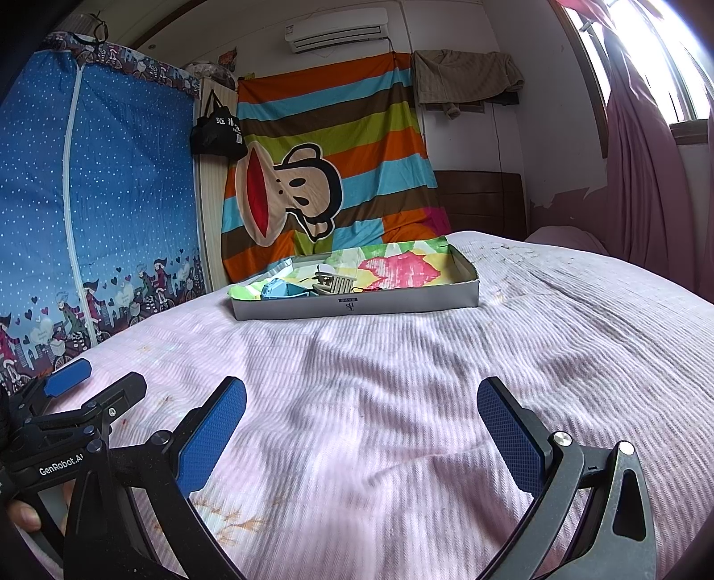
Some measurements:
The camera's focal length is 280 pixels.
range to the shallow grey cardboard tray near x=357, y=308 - 33.8 cm
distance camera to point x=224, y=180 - 140.7 cm
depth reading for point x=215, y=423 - 8.0 cm
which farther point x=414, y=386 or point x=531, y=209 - point x=531, y=209
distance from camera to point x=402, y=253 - 53.8 cm
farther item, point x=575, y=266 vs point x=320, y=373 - point x=575, y=266
